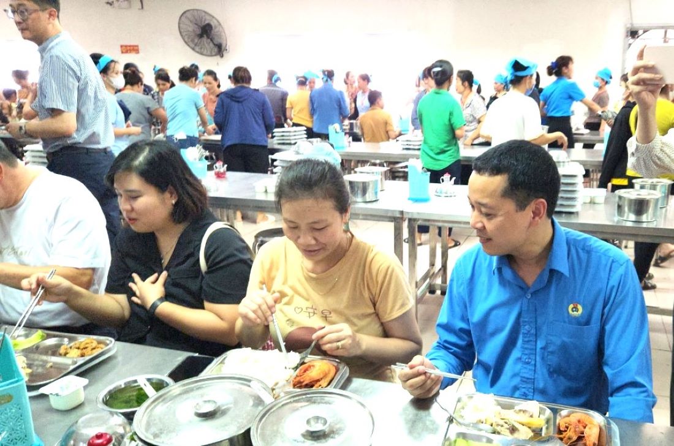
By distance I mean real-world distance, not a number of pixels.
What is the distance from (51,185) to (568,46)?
343 inches

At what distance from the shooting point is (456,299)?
5.23 feet

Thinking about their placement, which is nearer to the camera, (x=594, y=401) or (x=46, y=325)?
(x=594, y=401)

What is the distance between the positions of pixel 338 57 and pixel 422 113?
5.94m

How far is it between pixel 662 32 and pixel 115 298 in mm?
9299

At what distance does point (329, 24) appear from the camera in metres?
9.95

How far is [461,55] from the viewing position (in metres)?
9.32

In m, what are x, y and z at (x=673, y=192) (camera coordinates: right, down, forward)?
(2.40, -0.22, 3.79)

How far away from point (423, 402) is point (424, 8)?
9214mm

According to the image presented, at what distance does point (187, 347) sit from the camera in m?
1.81

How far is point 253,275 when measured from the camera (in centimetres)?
177

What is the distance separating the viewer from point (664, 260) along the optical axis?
4.57 m

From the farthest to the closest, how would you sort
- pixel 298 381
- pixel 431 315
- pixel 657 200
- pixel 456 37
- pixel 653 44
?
1. pixel 456 37
2. pixel 431 315
3. pixel 657 200
4. pixel 653 44
5. pixel 298 381

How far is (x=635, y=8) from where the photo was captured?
8188 mm

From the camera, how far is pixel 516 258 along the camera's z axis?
1.48 meters

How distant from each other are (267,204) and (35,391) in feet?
7.47

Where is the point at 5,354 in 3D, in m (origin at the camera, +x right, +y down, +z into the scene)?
(-0.70, 0.28, 1.12)

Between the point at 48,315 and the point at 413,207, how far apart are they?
6.51 ft

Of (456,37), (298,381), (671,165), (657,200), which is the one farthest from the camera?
(456,37)

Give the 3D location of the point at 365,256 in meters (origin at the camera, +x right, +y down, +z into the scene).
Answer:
(0.09, 0.10, 1.67)

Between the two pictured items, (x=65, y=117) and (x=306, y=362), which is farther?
(x=65, y=117)

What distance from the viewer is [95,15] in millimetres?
11227

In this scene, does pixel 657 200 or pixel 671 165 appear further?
pixel 657 200
